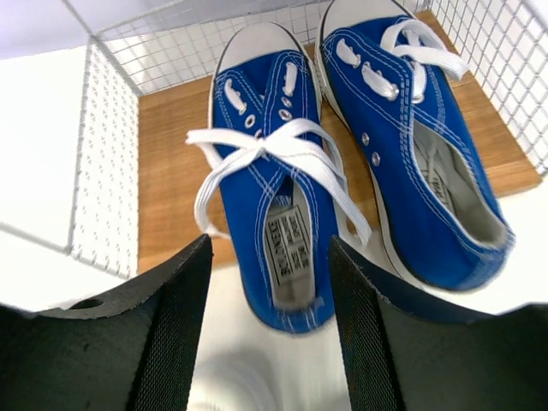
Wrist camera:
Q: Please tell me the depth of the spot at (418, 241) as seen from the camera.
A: approx. 7.0 inches
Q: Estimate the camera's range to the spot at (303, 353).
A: approx. 8.5 inches
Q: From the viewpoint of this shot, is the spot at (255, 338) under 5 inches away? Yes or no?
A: no
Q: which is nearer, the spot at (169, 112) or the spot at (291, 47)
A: the spot at (291, 47)
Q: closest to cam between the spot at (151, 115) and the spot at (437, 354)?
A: the spot at (437, 354)
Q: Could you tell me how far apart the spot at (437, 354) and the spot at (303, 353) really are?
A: approx. 7.0 inches
